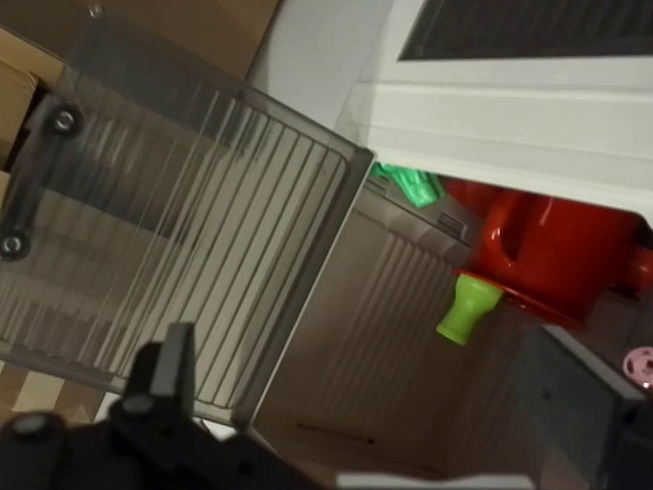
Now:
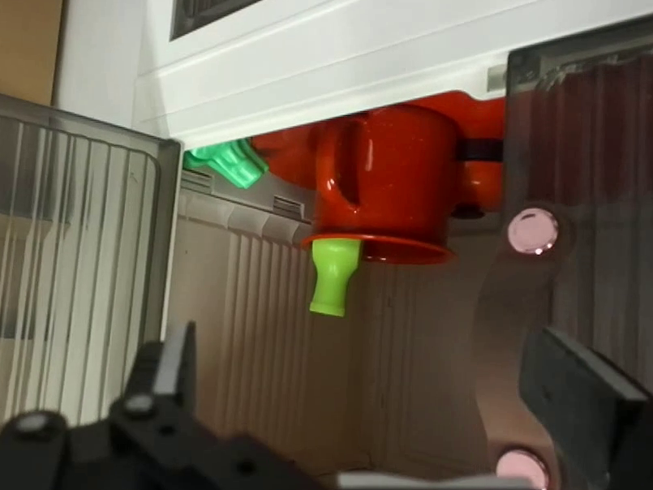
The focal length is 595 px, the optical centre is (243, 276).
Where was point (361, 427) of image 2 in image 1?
[445, 438]
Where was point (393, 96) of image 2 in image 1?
[577, 195]
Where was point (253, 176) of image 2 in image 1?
[428, 198]
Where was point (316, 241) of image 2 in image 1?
[463, 275]
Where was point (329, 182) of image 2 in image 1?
[495, 232]
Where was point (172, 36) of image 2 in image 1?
[400, 57]
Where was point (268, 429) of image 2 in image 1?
[361, 409]
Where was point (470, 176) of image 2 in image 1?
[640, 261]
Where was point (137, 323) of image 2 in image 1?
[286, 289]
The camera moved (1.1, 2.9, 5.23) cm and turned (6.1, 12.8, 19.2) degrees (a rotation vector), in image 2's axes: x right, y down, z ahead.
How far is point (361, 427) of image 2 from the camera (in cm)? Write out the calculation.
Match in image 1: (445, 438)
Lens distortion: small
With the camera's turn undone = (445, 438) rotated by (-6.1, -12.8, -19.2) degrees = (361, 443)
Disparity in y = 443 - 427 = 16 px
Pixels from centre = 443 - 276 = 167 px
Depth = (focal length * move down - pixels from centre * move ahead) / disparity = (595 * 2.9 - 167 * 5.23) / 16 = (1725.5 - 873.41) / 16 = 852.09 / 16 = 53.3 cm
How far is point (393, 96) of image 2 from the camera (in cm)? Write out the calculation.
Match in image 1: (577, 195)
Lens distortion: small
With the camera's turn undone = (577, 195) rotated by (-6.1, -12.8, -19.2) degrees = (388, 188)
Disparity in y = 188 - 96 = 92 px
Pixels from centre = 188 - 276 = -88 px
Depth = (focal length * move down - pixels from centre * move ahead) / disparity = (595 * 2.9 - (-88) * 5.23) / 92 = (1725.5 - (-460.24)) / 92 = 2185.74 / 92 = 23.8 cm
